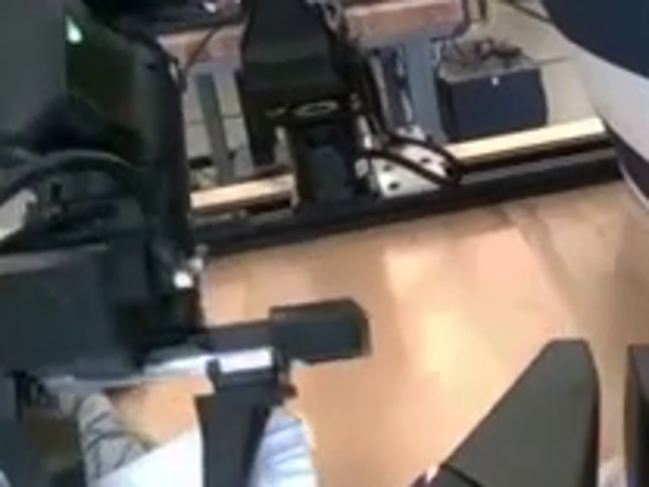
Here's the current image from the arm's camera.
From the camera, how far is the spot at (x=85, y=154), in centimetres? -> The depth is 34.8 centimetres.
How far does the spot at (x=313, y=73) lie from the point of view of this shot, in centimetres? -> Close to 72.4 centimetres.
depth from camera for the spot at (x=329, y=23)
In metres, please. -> Close to 0.716 metres.
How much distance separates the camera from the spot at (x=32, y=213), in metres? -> Approximately 0.363 metres.
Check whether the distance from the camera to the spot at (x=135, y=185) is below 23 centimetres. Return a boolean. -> False
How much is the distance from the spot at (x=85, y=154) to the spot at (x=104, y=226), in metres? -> I get 0.025 metres.
